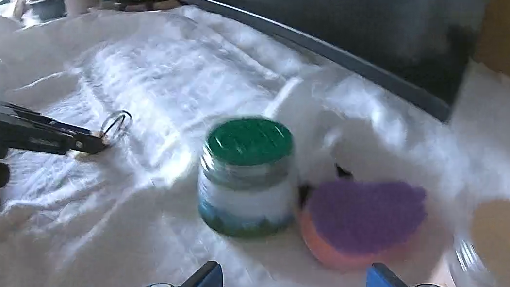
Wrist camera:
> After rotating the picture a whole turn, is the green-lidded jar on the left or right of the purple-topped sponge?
Left.
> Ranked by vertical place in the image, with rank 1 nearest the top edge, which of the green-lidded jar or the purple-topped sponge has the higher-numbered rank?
The purple-topped sponge.
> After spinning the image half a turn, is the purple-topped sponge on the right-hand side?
No.
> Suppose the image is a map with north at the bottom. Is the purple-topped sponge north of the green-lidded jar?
Yes.
